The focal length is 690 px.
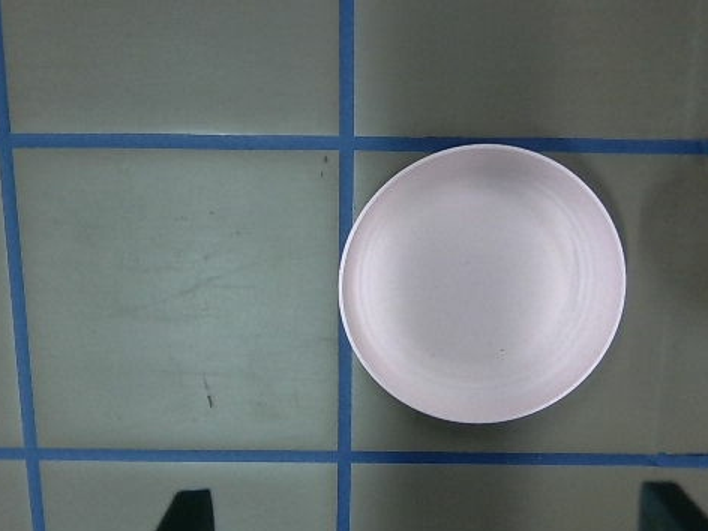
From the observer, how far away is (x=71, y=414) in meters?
0.539

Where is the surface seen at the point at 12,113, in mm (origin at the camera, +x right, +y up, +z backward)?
(-239, 107, -490)

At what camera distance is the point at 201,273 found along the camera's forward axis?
51.2 centimetres

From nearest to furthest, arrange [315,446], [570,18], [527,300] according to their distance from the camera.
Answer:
[570,18] < [527,300] < [315,446]

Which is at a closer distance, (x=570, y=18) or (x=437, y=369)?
(x=570, y=18)

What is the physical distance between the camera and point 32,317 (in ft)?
1.714

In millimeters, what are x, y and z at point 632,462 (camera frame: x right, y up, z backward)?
(216, -153, -536)

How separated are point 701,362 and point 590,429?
97 mm

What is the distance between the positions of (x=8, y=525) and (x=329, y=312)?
0.312 metres

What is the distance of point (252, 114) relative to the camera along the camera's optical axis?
0.486m

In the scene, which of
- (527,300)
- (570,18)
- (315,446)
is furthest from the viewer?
(315,446)

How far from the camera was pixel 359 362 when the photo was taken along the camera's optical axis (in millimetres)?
524

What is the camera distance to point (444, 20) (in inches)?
18.47

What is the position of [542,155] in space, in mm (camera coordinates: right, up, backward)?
(130, 76, -475)

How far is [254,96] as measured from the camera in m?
0.484

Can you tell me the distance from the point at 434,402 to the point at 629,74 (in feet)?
0.884

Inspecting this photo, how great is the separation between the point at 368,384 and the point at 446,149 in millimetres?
185

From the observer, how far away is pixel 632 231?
498 millimetres

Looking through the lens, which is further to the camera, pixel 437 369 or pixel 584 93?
pixel 437 369

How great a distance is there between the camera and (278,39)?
47.5 centimetres

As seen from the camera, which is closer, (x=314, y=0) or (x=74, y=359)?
(x=314, y=0)

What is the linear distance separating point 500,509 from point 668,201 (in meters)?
0.268

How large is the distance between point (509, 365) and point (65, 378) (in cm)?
33.5
